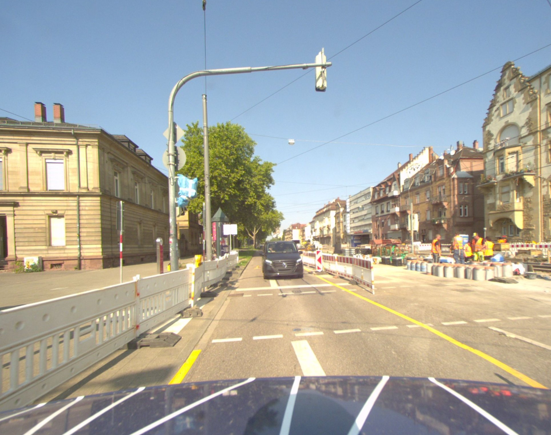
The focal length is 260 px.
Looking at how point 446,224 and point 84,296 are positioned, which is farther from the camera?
point 446,224

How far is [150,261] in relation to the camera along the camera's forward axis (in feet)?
88.0

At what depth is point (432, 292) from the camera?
7985 mm

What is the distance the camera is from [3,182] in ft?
64.7

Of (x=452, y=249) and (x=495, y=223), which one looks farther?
(x=495, y=223)

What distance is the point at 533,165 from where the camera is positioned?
2592 centimetres

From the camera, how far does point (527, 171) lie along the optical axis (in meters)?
25.6

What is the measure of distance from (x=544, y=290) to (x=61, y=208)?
26322 mm

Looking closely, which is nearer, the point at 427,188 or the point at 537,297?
the point at 537,297

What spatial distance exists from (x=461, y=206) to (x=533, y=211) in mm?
11785

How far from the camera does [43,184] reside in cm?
1980

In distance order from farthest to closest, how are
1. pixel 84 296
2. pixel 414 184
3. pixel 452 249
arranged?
pixel 414 184, pixel 452 249, pixel 84 296

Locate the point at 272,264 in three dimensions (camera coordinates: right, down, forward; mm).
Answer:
(-68, 2179, 11718)

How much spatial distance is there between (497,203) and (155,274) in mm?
36059

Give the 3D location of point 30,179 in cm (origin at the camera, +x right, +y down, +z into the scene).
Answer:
(-1651, -242, 1984)

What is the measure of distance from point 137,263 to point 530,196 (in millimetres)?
40288

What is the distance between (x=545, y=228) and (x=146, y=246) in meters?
40.5

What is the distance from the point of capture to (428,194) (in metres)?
44.2

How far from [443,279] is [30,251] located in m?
25.2

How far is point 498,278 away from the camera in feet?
28.6

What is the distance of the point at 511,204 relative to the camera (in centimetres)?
2706

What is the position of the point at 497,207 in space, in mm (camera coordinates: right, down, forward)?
(26357, -1191, 28623)

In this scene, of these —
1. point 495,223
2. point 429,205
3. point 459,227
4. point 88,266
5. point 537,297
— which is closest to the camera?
point 537,297
